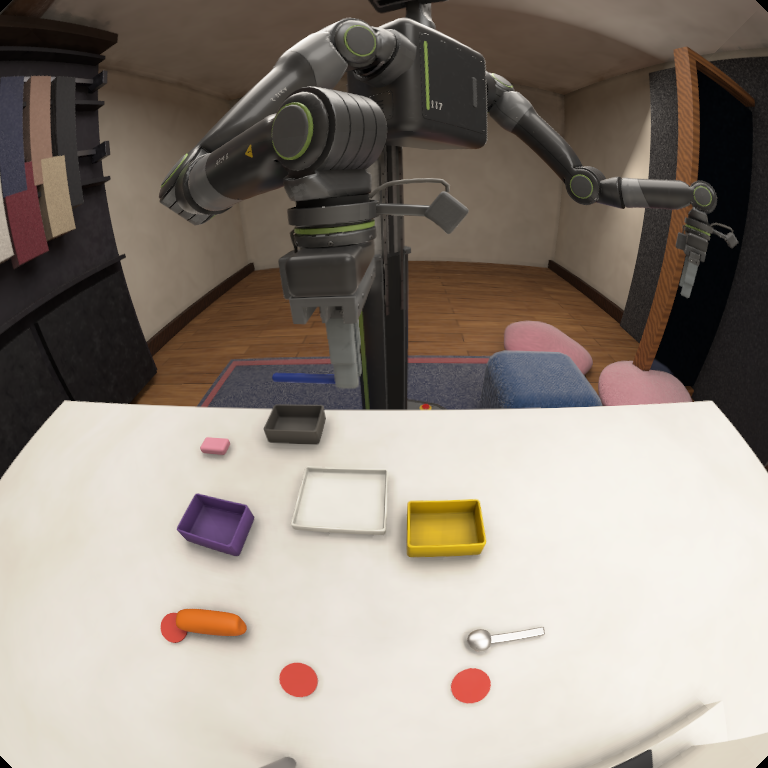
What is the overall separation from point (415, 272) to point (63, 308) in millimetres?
3571

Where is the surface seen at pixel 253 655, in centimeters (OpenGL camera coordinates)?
(-13.7, -28.6, -23.4)

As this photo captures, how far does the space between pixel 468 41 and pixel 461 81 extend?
2.958 metres

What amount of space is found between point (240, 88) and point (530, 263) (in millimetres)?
4699

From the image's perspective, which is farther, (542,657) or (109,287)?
(109,287)

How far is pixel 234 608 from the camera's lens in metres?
0.278

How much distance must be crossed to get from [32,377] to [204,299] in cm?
245.0

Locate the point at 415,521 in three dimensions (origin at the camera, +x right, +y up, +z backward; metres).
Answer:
(0.039, -0.172, -0.378)

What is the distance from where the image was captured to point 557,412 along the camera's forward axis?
0.534 m

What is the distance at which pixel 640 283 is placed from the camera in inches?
85.26

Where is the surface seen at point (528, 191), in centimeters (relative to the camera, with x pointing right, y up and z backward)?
(198.5, 264.4, -357.1)

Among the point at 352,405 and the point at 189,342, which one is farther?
the point at 189,342

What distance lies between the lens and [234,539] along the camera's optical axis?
1.073 feet

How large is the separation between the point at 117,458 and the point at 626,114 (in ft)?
13.943

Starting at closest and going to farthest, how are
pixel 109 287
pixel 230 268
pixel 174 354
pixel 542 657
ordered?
pixel 542 657 → pixel 109 287 → pixel 174 354 → pixel 230 268

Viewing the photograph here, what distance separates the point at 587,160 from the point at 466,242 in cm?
206.3

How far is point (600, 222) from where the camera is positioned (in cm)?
276.9

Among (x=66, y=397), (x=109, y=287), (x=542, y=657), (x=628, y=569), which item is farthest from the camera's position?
(x=109, y=287)

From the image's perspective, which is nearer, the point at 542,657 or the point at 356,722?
the point at 356,722

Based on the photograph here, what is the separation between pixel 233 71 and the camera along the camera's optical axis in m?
1.986

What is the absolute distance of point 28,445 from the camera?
0.456 metres

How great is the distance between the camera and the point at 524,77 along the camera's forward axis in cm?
237.8

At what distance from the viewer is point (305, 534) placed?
1.205 ft
